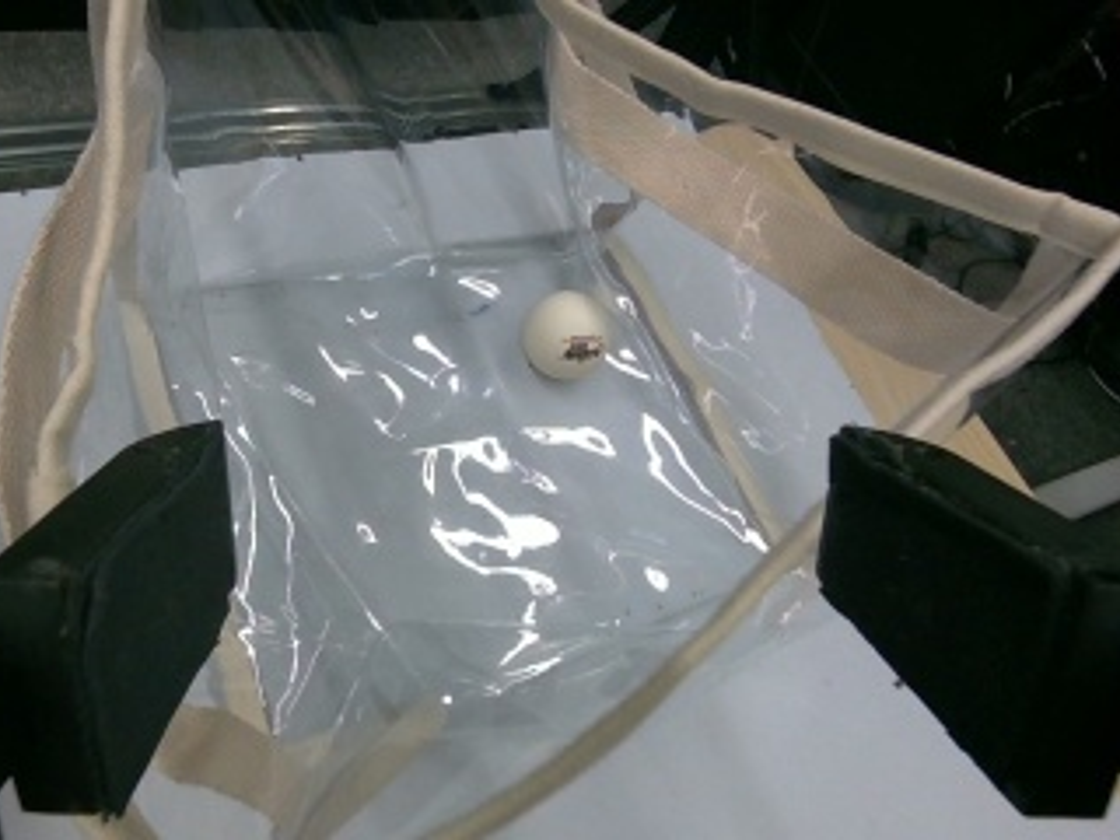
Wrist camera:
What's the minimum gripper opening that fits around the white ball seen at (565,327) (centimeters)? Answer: 3.9 centimeters
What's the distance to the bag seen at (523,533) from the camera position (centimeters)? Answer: 32.0 centimeters
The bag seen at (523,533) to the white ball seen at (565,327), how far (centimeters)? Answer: 9.2 centimeters
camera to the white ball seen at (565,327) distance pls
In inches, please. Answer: 13.2 inches
